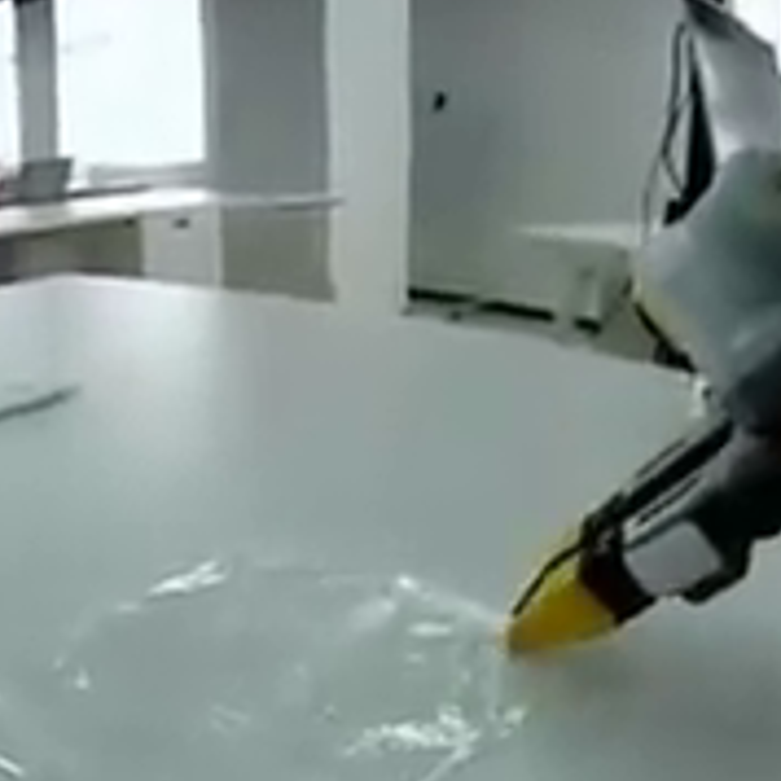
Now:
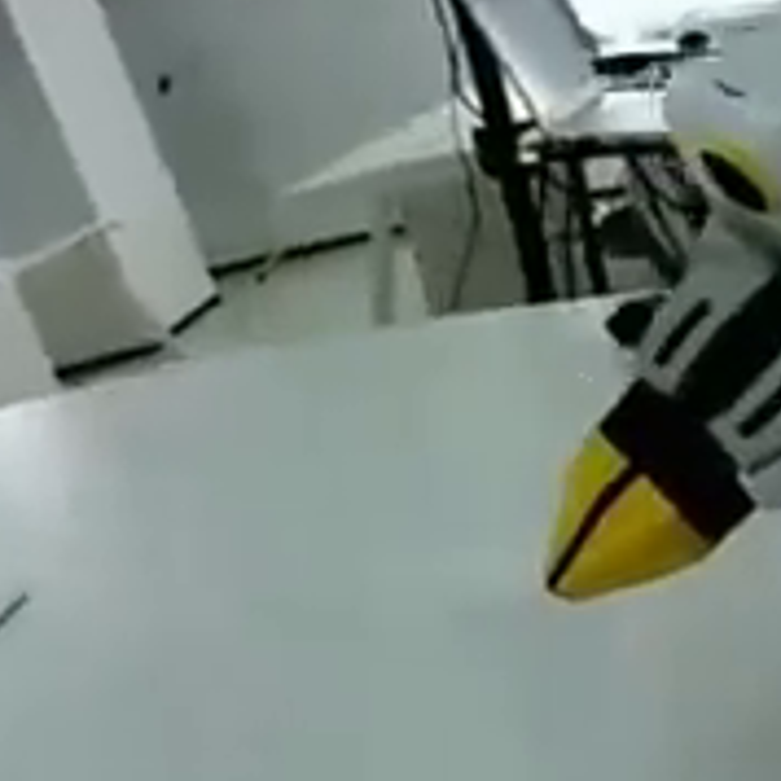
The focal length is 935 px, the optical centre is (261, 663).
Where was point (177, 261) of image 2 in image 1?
[383, 262]
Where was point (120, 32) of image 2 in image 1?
[418, 37]
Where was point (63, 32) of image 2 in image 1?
[367, 13]
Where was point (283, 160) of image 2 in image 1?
[517, 209]
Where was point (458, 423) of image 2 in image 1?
[525, 411]
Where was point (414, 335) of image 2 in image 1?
[533, 348]
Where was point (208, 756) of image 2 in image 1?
[138, 543]
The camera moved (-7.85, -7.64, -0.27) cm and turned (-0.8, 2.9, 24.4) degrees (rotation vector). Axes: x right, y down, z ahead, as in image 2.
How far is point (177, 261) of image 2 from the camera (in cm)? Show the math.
Match in image 1: (383, 262)
Lens distortion: too large to triangulate
Depth by eye ≈ 426.6 cm
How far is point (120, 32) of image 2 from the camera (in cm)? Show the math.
Match in image 1: (418, 37)
Lens distortion: too large to triangulate
Depth by eye ≈ 423.3 cm
